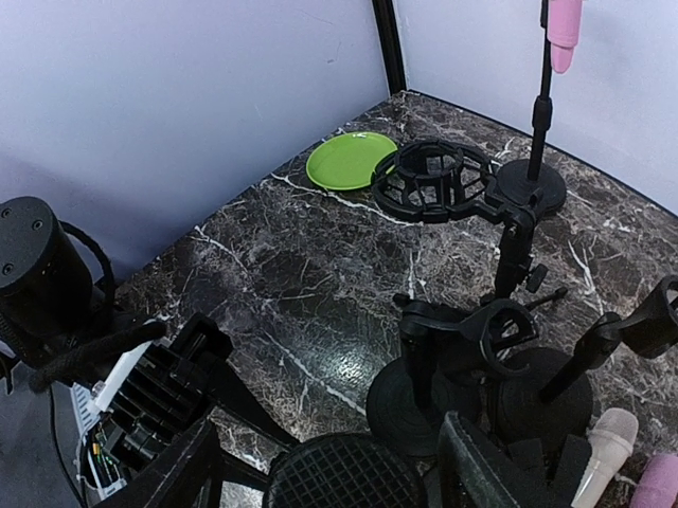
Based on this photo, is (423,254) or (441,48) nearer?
(423,254)

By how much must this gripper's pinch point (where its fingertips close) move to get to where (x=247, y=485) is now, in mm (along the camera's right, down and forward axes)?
(-44, 71, 70)

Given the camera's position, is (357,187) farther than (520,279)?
Yes

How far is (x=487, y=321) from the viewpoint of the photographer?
158mm

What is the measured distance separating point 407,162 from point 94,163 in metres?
0.470

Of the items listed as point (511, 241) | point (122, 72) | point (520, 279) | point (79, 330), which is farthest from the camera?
point (122, 72)

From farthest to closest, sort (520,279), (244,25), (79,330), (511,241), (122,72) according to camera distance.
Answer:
1. (244,25)
2. (122,72)
3. (520,279)
4. (511,241)
5. (79,330)

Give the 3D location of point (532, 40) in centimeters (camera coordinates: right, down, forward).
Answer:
(31.4, -33.1, 43.3)

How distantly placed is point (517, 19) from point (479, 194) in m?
0.414

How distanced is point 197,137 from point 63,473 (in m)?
0.565

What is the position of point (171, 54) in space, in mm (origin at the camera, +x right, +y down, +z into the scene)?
(-238, -302, 454)

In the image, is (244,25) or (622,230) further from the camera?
(244,25)

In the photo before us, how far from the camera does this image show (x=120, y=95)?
1.444 ft

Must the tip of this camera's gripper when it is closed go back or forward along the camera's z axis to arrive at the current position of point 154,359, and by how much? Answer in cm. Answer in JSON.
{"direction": "forward", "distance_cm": 1.9}

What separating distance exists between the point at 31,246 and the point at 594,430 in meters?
0.428

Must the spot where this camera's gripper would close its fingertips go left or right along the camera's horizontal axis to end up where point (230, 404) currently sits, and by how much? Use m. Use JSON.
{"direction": "left", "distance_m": 0.053}

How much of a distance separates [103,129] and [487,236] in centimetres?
56.6

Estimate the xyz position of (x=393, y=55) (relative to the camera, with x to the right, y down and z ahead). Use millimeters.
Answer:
(138, -426, 689)

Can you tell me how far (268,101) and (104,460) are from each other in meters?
0.624

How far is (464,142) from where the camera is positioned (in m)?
0.559

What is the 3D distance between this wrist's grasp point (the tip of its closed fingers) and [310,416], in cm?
28.2

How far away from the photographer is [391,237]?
0.473 meters

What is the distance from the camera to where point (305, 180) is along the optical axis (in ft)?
1.930

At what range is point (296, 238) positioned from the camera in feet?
1.681

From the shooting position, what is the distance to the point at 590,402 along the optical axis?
10.53 inches

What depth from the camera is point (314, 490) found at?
0.204ft

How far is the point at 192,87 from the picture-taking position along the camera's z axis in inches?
19.93
